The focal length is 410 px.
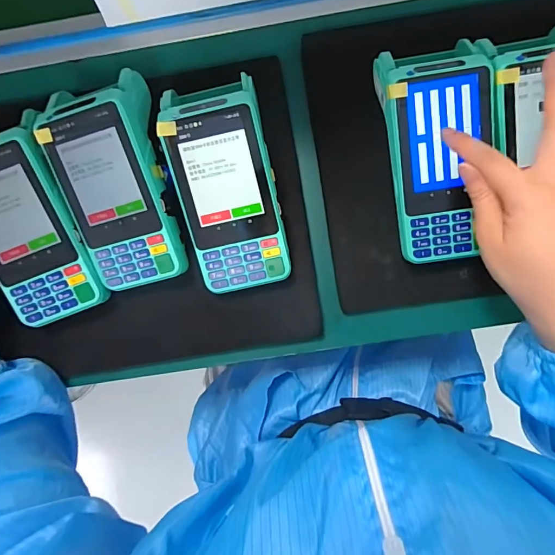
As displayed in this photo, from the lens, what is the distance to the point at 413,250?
12.82 inches

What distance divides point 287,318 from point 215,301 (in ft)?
0.210

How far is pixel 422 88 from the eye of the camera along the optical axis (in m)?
0.290

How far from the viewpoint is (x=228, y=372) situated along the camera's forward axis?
1.780 ft

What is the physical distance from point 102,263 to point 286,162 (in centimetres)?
17.6

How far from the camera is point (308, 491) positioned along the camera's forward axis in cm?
26.4

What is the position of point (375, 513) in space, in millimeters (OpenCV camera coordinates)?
(55, 131, 238)

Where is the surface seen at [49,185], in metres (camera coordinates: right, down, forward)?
(-0.176, -0.072, 0.325)

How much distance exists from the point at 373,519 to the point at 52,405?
0.906 ft

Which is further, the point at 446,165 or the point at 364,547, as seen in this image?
the point at 446,165

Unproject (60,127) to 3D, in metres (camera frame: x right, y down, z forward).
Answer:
(-0.163, -0.114, 0.313)

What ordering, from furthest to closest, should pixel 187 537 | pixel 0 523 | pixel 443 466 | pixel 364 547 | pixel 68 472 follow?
1. pixel 68 472
2. pixel 0 523
3. pixel 187 537
4. pixel 443 466
5. pixel 364 547

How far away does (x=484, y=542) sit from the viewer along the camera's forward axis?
21.2cm

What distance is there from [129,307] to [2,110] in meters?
0.234

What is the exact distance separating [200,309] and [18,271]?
146 mm

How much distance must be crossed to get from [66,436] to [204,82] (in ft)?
1.122

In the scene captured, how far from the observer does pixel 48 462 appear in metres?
0.363

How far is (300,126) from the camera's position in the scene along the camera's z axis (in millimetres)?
369

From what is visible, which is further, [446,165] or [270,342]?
[270,342]

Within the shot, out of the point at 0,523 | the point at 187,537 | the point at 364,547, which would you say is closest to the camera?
the point at 364,547

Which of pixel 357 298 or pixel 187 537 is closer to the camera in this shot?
pixel 187 537

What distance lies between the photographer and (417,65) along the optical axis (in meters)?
0.291

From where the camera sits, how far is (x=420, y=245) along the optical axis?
32.3 centimetres
